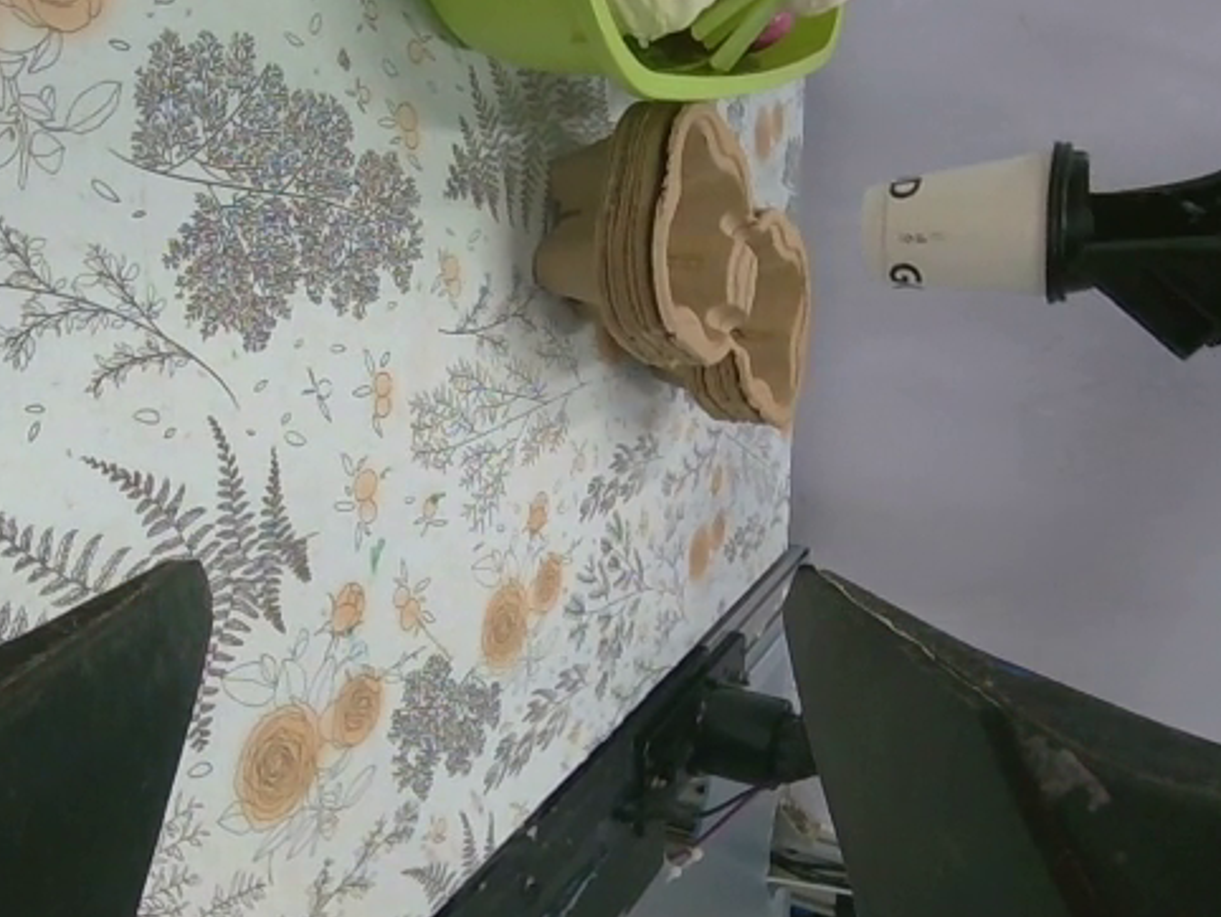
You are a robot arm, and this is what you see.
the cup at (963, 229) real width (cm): 6.7
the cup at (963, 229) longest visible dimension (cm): 9.9
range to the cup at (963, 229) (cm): 55.7
